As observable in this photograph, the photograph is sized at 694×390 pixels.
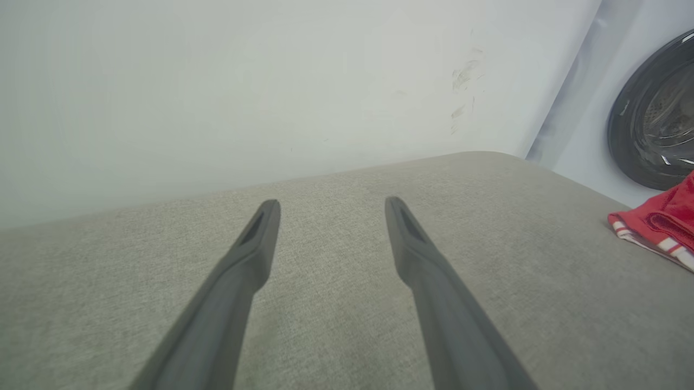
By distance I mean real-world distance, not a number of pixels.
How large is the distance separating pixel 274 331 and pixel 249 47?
37.4cm

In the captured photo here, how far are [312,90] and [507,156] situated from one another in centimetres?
38.4

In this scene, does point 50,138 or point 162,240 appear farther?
point 50,138

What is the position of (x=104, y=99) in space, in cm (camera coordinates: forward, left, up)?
(32.1, 30.4, 10.8)

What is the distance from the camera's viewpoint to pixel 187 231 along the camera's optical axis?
220 millimetres

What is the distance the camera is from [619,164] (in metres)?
0.870

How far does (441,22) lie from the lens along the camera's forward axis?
0.517m

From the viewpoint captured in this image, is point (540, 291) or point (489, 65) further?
point (489, 65)

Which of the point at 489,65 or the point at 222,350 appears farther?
the point at 489,65

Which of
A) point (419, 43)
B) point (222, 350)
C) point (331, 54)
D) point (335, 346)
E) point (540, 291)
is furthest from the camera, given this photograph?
point (419, 43)

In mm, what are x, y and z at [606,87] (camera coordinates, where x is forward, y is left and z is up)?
(792, -823, 308)

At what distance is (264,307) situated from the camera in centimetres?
16.2

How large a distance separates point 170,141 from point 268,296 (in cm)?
32.5

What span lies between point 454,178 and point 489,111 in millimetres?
489

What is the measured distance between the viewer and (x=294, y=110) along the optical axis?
1.491 feet

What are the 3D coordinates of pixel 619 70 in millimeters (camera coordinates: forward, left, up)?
(763, -839, 351)

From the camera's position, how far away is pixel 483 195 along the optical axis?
322 millimetres

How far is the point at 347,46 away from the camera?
44.7cm

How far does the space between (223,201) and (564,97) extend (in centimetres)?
110.5

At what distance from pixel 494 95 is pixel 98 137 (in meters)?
0.838

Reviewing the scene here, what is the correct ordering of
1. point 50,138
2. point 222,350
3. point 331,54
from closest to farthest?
point 222,350 → point 50,138 → point 331,54

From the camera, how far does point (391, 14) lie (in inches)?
18.09

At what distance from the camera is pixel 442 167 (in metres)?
0.398
